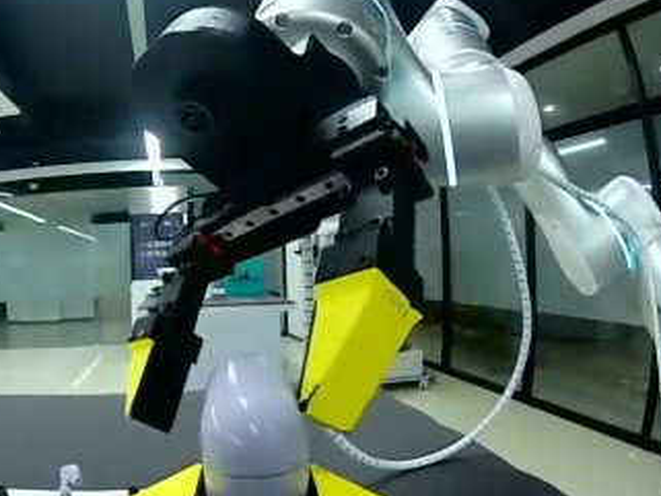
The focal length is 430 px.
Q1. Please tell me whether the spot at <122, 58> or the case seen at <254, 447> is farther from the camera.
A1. spot at <122, 58>

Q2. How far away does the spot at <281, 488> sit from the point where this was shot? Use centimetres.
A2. 9.5

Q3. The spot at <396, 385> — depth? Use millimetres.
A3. 3000

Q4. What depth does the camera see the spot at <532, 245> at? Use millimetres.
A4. 2810

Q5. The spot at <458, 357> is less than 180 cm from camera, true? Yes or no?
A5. No

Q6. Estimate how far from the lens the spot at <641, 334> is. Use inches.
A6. 75.9

